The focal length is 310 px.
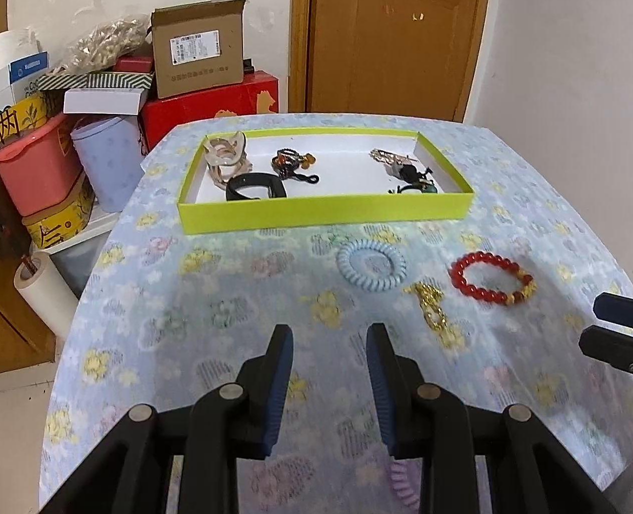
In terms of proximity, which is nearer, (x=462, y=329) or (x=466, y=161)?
(x=462, y=329)

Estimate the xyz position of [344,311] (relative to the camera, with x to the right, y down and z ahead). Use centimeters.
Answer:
(1.9, 3.8, 20.8)

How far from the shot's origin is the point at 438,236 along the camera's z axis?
268 mm

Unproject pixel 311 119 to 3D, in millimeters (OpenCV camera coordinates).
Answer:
(-9, -220, 459)

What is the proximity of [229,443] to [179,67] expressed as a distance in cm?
84.6

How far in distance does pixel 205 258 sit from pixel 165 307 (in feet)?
0.177

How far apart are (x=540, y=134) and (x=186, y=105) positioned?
4.454 feet

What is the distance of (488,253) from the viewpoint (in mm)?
246

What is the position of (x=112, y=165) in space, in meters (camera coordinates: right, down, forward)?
(-0.511, -0.226, 0.622)

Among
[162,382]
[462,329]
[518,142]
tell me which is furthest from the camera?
[518,142]

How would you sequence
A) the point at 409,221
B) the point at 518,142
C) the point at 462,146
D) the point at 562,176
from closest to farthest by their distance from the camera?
1. the point at 409,221
2. the point at 462,146
3. the point at 562,176
4. the point at 518,142

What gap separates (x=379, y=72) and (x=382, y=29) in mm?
177

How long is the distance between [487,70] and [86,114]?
1.628 meters

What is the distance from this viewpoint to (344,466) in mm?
135

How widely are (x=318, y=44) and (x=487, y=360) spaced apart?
1.014 metres

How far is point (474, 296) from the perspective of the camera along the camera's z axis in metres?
0.218

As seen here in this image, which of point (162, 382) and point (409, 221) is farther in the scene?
point (409, 221)

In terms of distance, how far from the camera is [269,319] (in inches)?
7.96

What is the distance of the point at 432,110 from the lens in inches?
47.87

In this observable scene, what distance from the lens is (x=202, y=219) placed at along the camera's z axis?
0.248m

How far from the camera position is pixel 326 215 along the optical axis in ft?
0.863

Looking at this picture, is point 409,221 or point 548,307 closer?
point 548,307

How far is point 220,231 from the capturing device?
262mm
